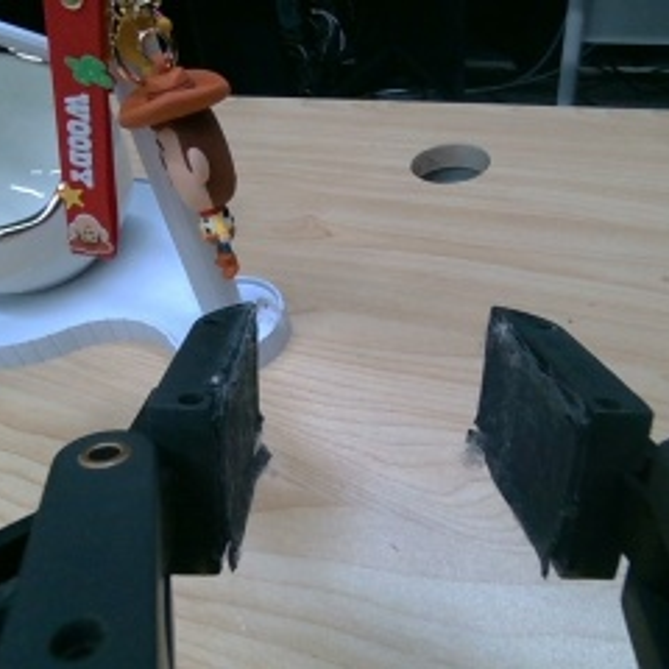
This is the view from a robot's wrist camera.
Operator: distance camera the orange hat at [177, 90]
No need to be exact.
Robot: I'd estimate 18 centimeters.
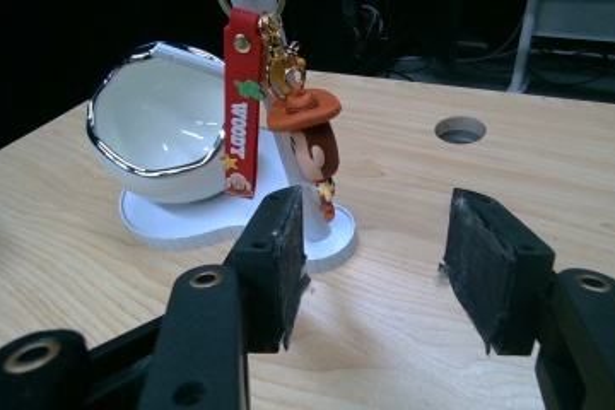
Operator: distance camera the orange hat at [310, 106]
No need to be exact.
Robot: I'd estimate 17 centimeters.
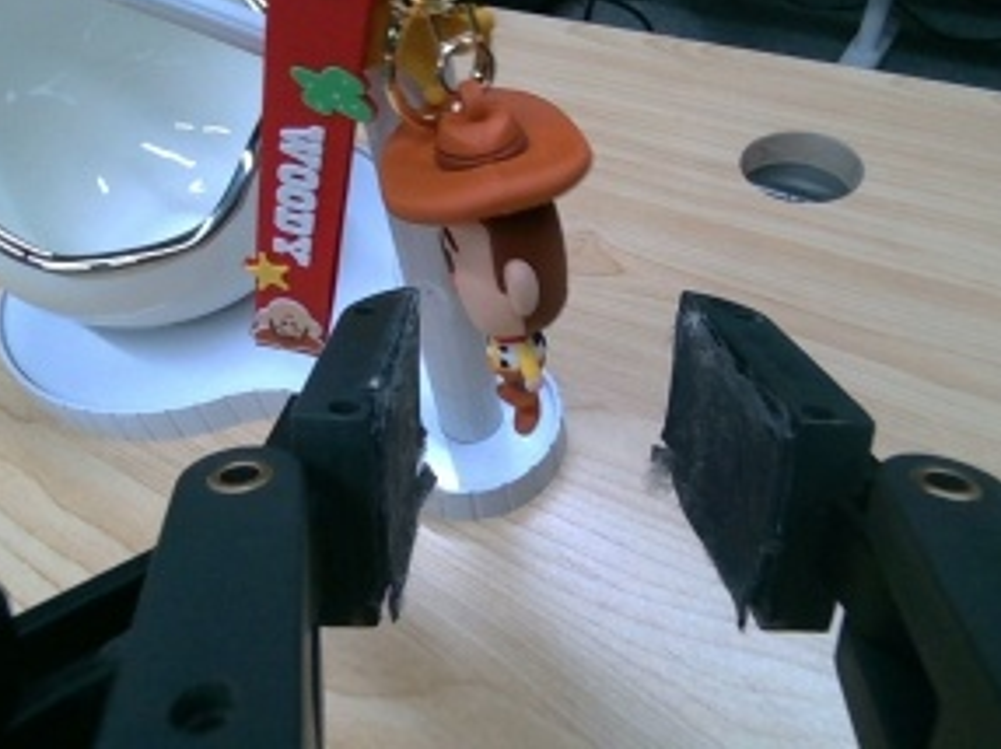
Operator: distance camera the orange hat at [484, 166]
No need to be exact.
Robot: I'd estimate 12 centimeters.
